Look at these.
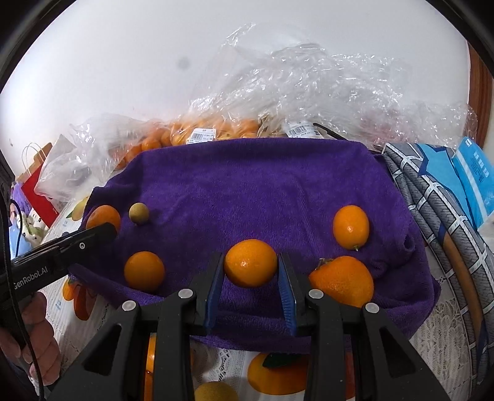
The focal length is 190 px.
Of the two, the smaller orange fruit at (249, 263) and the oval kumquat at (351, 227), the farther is the oval kumquat.
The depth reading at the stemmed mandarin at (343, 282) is 8.9 centimetres.
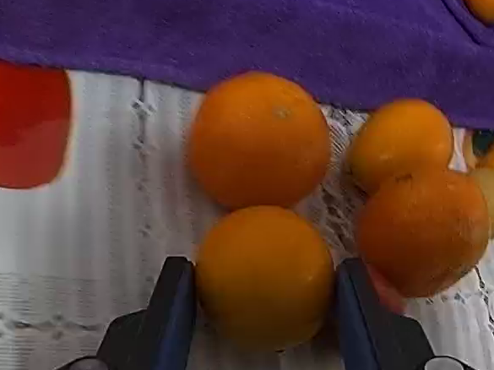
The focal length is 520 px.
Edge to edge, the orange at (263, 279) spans 3.1 centimetres.
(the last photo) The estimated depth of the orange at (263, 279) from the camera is 10.9 centimetres.
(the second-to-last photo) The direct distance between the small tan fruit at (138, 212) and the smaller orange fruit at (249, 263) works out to 14.8 centimetres.
